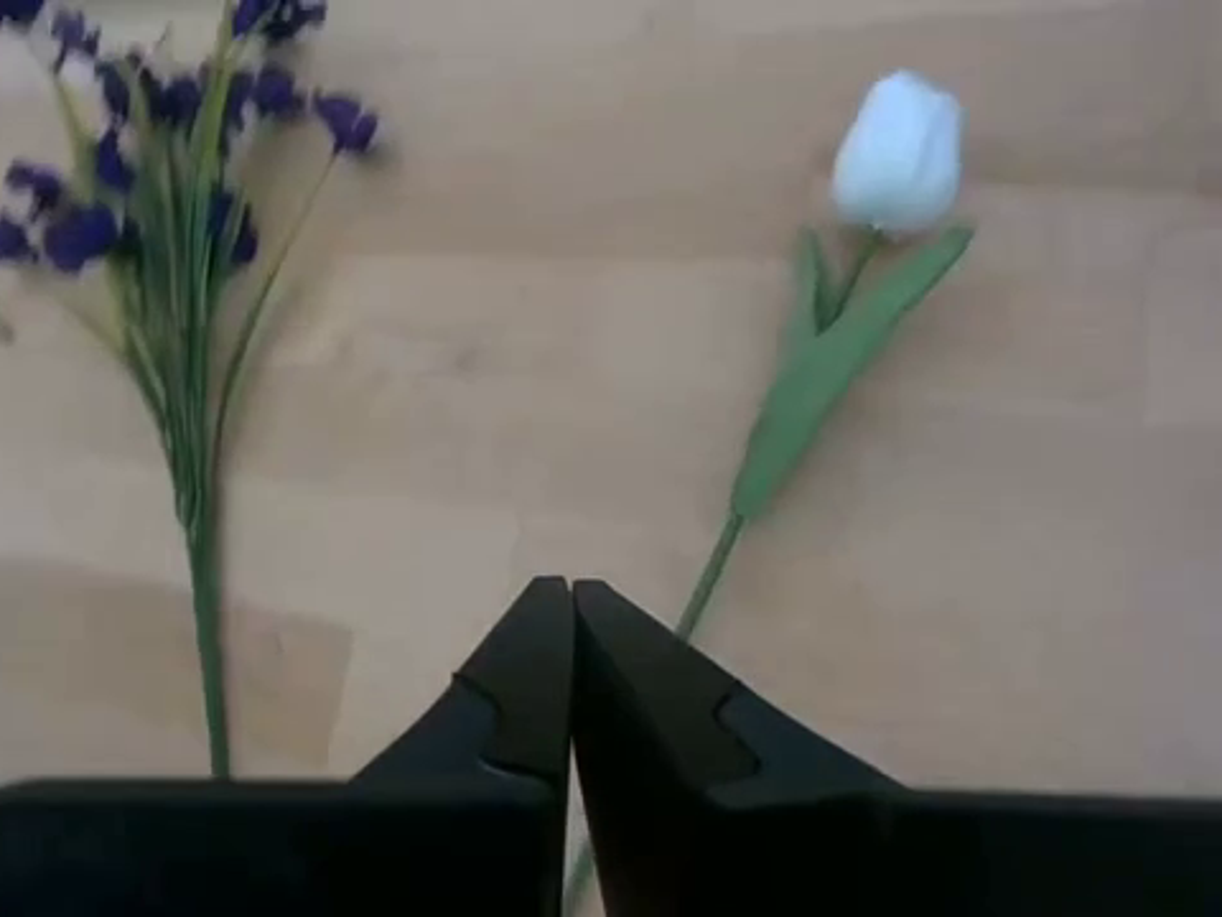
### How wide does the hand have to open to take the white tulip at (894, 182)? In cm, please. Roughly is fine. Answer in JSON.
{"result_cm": 3}

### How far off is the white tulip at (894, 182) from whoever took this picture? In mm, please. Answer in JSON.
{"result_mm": 237}

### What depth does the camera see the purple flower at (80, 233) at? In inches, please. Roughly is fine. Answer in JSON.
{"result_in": 13}

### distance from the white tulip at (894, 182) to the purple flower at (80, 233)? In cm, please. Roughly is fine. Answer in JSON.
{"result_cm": 30}

